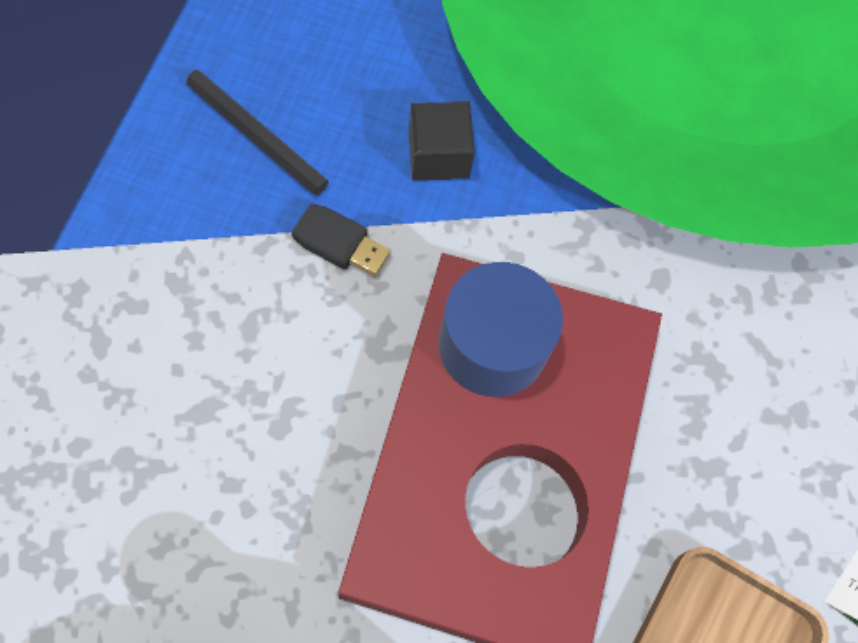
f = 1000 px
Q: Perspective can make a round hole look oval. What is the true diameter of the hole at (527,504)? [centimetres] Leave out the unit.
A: 4
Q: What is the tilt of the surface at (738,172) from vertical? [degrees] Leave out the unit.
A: 72
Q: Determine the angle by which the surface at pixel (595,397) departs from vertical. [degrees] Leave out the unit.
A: 90
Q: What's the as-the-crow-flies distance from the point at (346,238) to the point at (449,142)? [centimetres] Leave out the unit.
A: 6
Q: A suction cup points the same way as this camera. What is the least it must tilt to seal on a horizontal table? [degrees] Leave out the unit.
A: 22
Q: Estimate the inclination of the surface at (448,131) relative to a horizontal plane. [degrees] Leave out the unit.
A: 0
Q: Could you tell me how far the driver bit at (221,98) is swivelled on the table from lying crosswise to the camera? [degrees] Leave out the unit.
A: 42
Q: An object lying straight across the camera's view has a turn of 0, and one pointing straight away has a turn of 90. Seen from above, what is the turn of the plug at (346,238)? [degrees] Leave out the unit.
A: 29
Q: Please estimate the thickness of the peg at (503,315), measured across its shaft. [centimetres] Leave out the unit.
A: 4
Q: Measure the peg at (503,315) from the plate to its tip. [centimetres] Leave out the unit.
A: 3
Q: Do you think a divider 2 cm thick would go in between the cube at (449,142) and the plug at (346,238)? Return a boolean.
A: true
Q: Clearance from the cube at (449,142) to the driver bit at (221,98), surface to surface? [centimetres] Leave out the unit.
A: 3
